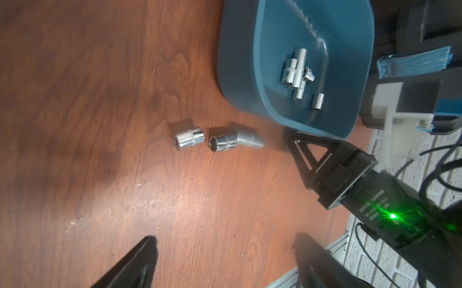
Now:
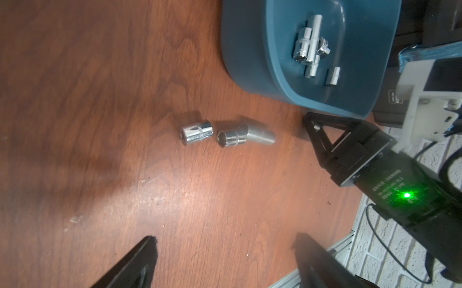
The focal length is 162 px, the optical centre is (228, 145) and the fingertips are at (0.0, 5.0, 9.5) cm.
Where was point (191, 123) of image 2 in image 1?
[184, 129]
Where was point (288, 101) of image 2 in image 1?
[272, 121]
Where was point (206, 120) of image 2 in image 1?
[198, 127]
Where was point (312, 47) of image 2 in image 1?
[298, 75]
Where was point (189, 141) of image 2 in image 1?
[182, 146]
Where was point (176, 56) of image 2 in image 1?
[169, 69]
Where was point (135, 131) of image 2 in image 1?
[132, 138]
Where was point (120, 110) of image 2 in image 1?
[118, 119]
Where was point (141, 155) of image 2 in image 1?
[137, 161]
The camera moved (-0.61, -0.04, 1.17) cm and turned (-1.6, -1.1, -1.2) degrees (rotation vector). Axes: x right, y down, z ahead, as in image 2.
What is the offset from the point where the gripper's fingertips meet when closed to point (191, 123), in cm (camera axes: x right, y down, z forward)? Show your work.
Match in image 1: (184, 129)
Lens distortion: small
Corrected for the turn = (184, 129) rotated by (1.6, 1.1, 1.2) degrees = (188, 124)
Disparity in x = 188 - 191 = -3 px, too small to triangulate
Estimated depth ≈ 14.5 cm
Right of the camera = (x - centre x) × depth / focal length = (191 - 228) × 14.5 / 162 = -3.3 cm
Down from the camera = (y - centre y) × depth / focal length = (123 - 145) × 14.5 / 162 = -2.0 cm
Offset = (right, down, depth) - fingertips = (-3.3, -2.0, 14.5) - (0.0, 5.0, 9.5) = (-3.3, -7.0, 5.0) cm
Between the fingers? no
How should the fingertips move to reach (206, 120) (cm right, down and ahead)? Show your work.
Match in image 1: (198, 127)
Lens distortion: small
Corrected for the turn = (198, 127) rotated by (1.6, 1.1, 1.2) degrees = (202, 122)
Disparity in x = 202 - 206 = -4 px, too small to triangulate
Estimated depth ≈ 14.1 cm
Right of the camera = (x - centre x) × depth / focal length = (206 - 228) × 14.1 / 162 = -1.9 cm
Down from the camera = (y - centre y) × depth / focal length = (120 - 145) × 14.1 / 162 = -2.2 cm
Offset = (right, down, depth) - fingertips = (-1.9, -2.2, 14.1) - (0.0, 5.0, 9.5) = (-1.9, -7.2, 4.6) cm
Between the fingers? no
